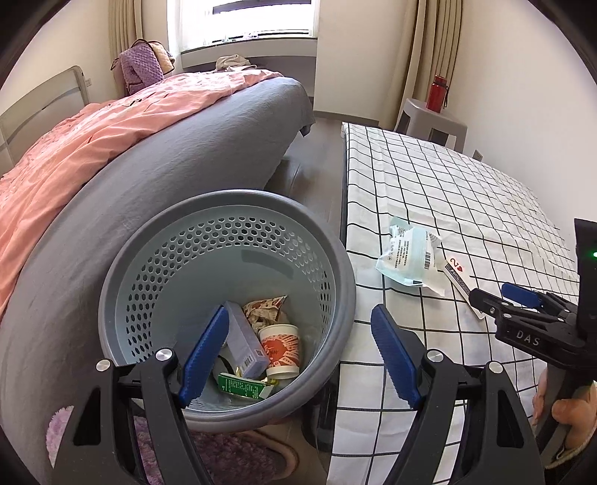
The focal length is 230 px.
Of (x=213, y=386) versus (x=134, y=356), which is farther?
(x=213, y=386)

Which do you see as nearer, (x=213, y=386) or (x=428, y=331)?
(x=428, y=331)

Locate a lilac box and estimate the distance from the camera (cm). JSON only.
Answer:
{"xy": [244, 338], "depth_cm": 34.4}

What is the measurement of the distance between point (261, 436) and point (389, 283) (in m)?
0.460

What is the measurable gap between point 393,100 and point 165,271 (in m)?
1.859

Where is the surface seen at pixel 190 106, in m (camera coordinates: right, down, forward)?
(-0.280, -0.378, 0.449)

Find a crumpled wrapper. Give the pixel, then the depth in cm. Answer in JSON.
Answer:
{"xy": [265, 308], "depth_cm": 37.1}

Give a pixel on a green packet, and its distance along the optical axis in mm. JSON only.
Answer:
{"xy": [243, 386], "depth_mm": 303}

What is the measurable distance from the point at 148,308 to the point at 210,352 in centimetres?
23.1

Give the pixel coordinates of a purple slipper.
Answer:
(224, 459)

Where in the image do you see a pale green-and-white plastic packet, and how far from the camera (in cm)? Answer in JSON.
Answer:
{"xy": [407, 256], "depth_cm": 20.5}

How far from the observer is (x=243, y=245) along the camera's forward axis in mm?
333

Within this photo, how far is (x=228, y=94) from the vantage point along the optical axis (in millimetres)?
559

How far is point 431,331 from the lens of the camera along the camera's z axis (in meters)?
0.190

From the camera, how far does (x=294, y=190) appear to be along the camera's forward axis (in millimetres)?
1097

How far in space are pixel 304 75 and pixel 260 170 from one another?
187.2 cm

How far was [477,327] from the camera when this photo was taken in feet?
0.620

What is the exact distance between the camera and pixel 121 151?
0.326 m

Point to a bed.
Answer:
[112,157]

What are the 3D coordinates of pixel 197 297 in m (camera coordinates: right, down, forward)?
(-0.169, 0.072, 0.351)

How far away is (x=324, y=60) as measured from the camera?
134.7 cm

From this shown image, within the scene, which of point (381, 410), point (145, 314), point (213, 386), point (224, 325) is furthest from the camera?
point (213, 386)

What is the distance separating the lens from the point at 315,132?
61.65 inches
